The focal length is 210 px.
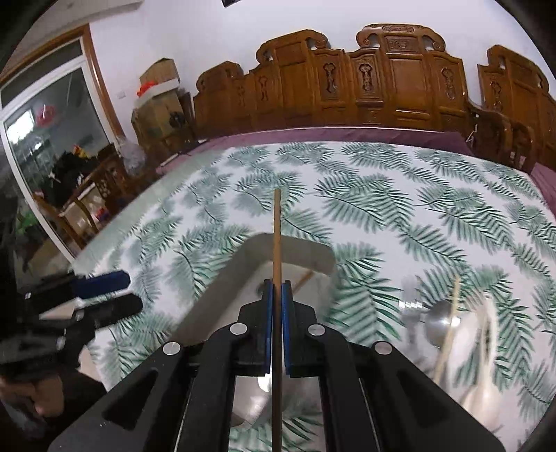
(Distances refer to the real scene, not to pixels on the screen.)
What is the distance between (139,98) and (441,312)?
7.643 feet

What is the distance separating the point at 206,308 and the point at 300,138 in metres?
1.038

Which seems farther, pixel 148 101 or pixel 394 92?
pixel 148 101

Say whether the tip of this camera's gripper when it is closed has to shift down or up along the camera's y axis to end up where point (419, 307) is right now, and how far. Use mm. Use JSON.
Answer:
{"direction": "down", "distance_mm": 45}

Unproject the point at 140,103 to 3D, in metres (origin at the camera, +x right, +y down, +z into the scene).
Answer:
(-1.269, -1.219, 1.415)

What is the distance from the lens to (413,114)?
0.841 meters

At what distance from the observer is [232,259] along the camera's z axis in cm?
25.3

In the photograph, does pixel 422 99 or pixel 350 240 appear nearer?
pixel 350 240

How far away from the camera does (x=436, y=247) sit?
0.238 metres

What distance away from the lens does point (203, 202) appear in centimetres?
50.9

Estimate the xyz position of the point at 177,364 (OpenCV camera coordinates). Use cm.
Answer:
(-3.4, 4.4, 5.7)

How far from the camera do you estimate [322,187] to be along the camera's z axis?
1.376ft

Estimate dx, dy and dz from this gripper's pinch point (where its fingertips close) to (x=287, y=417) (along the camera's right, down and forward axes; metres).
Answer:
(0.009, 0.134, 0.017)

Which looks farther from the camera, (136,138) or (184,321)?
(136,138)

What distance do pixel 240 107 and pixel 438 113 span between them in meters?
1.355

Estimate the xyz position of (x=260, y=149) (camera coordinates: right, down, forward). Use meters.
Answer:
(-0.058, -0.297, 0.706)

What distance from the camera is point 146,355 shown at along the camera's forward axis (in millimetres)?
223

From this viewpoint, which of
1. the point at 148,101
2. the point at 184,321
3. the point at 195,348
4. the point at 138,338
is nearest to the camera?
the point at 195,348

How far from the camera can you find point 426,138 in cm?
75.9

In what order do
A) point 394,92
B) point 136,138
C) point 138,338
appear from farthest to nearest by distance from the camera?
point 136,138 → point 394,92 → point 138,338

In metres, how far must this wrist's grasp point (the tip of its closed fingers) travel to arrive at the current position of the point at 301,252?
0.133

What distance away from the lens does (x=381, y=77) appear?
2.740 feet

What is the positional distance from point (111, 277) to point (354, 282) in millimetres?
259

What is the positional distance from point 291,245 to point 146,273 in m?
0.295

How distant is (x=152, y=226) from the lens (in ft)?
1.644

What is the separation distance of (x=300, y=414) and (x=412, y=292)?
0.179 m

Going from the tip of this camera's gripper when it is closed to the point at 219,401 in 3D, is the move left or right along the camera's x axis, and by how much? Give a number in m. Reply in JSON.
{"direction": "left", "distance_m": 0.017}
